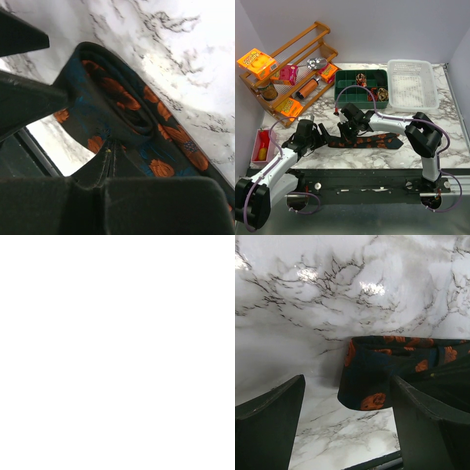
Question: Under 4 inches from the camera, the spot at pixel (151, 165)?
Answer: no

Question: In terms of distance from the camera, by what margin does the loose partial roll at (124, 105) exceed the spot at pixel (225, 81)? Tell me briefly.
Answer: 0.9 inches.

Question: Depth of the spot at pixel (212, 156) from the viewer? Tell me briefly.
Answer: Maybe 5.7 inches.

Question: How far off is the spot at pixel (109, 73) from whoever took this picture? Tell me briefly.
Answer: Maybe 5.7 inches.

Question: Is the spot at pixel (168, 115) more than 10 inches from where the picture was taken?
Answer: no

